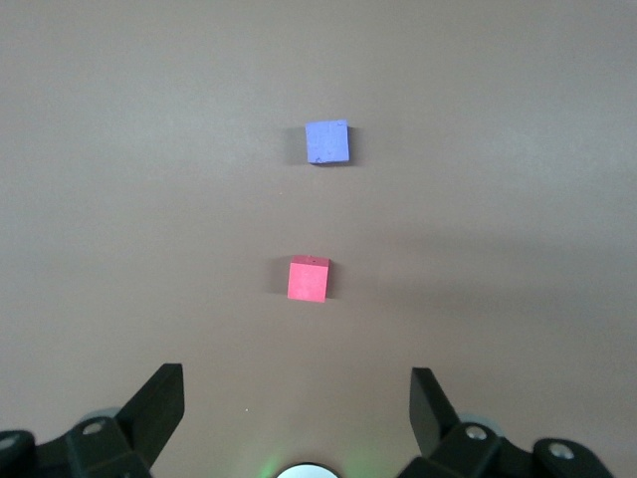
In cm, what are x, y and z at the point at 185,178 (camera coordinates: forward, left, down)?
(64.8, 22.9, -10.9)

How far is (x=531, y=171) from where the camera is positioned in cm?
62.6

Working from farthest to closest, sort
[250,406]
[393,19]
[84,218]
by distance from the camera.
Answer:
[250,406] > [84,218] > [393,19]

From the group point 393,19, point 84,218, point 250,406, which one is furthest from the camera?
point 250,406

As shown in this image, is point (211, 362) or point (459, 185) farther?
point (211, 362)

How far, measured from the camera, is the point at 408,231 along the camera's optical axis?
0.65 m

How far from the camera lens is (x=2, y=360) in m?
0.72

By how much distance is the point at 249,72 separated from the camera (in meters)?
0.62

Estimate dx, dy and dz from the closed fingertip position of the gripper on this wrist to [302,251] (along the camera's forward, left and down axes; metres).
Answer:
(0.497, 0.023, -0.048)

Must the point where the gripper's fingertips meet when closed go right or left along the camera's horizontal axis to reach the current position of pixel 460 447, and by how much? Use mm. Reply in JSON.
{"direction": "right", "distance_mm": 46}

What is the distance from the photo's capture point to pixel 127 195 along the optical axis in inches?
25.86

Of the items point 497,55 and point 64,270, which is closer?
point 497,55

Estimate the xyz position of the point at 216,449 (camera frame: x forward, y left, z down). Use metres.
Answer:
(0.732, 0.201, 0.394)

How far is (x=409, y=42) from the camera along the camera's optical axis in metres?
0.60

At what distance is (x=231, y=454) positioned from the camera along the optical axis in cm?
73.2

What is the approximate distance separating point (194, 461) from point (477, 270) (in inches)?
25.15

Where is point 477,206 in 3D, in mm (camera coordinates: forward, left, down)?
(638, -258, -61)

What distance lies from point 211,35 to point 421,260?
0.50 metres

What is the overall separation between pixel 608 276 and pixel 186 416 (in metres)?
0.79

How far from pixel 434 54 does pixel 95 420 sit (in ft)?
2.13

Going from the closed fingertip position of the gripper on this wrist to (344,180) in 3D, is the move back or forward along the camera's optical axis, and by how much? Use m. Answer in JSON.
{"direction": "forward", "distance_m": 0.475}

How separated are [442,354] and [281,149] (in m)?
0.45

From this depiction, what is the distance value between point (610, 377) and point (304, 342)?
21.56 inches

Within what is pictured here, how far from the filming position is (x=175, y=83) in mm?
623

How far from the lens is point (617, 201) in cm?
62.9

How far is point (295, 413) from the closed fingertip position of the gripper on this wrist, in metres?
0.60

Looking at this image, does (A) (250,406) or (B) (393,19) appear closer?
(B) (393,19)
